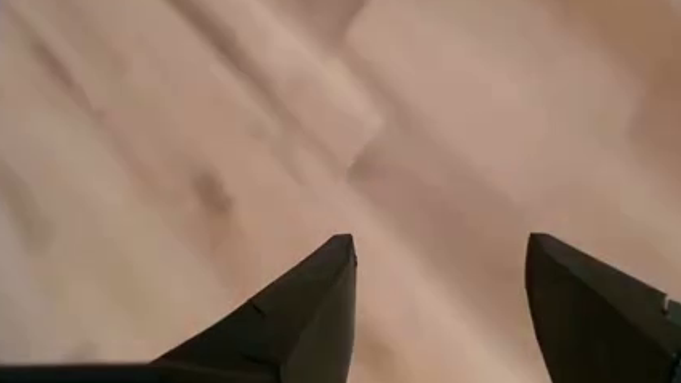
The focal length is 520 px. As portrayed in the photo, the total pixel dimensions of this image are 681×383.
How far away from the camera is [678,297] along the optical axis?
0.667 ft

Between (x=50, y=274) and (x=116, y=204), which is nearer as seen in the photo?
(x=116, y=204)

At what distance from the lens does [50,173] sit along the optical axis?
0.39 meters

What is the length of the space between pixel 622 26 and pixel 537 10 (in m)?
0.04

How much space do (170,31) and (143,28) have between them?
2.4cm

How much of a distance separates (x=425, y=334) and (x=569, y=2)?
172 millimetres

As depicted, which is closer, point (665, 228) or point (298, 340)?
point (298, 340)

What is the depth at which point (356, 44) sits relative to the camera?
0.886 feet

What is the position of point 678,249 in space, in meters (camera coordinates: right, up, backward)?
(0.141, -0.024, -0.202)

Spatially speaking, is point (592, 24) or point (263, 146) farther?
point (263, 146)

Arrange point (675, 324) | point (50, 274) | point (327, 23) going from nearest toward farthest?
point (675, 324) → point (327, 23) → point (50, 274)

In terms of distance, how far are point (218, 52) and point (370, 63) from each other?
101mm

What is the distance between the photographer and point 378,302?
0.889ft

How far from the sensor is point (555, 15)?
221 mm

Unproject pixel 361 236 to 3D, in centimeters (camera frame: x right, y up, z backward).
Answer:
(1.2, -2.3, -27.4)

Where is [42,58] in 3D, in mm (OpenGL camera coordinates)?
(-212, 96, -391)

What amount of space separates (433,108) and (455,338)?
114mm

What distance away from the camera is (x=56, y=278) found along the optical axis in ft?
1.29

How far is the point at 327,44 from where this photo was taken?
278 mm

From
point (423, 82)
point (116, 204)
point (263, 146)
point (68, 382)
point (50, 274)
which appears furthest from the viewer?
point (50, 274)

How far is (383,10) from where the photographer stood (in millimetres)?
261

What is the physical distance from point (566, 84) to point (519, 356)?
12.7 centimetres

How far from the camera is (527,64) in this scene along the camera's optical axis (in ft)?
0.75
